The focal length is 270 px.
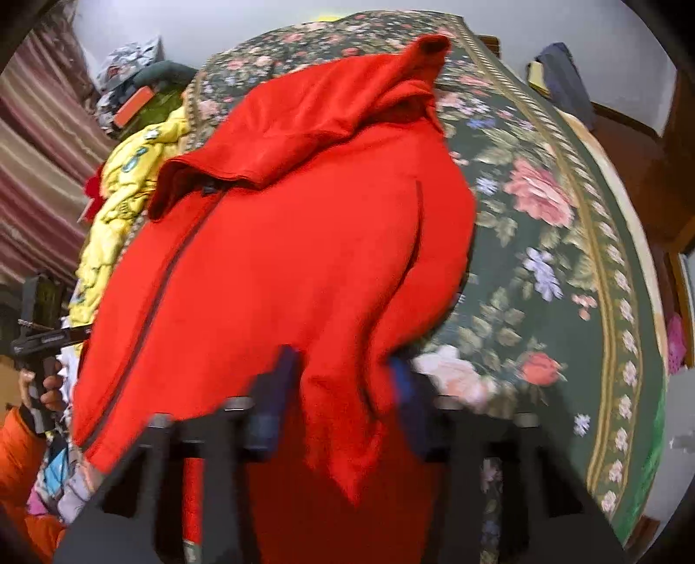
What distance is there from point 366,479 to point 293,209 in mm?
153

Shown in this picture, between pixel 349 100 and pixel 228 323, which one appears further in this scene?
pixel 349 100

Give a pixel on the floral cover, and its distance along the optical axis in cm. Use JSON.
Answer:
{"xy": [543, 260], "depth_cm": 11.2}

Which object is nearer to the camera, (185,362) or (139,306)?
(185,362)

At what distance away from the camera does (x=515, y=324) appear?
4.15 inches

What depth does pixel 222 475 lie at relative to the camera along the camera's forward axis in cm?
4.9

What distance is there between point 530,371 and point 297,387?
4.04 inches

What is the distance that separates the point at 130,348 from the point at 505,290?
0.23m

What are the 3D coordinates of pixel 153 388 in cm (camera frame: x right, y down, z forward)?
(-10.8, 5.9, 12.1)

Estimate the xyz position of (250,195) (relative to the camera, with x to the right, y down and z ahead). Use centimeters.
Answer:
(-6.9, -7.3, 19.4)

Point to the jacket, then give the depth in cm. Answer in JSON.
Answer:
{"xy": [282, 260], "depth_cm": 14.5}

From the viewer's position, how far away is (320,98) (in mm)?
214

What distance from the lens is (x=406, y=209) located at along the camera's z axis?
135 millimetres

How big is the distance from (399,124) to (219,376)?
0.712 feet

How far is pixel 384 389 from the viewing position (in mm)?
103

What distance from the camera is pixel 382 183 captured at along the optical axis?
0.497 ft

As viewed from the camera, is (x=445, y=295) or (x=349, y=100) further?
(x=349, y=100)

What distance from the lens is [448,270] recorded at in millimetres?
121

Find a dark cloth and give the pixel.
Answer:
(560, 78)

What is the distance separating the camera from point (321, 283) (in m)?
0.13
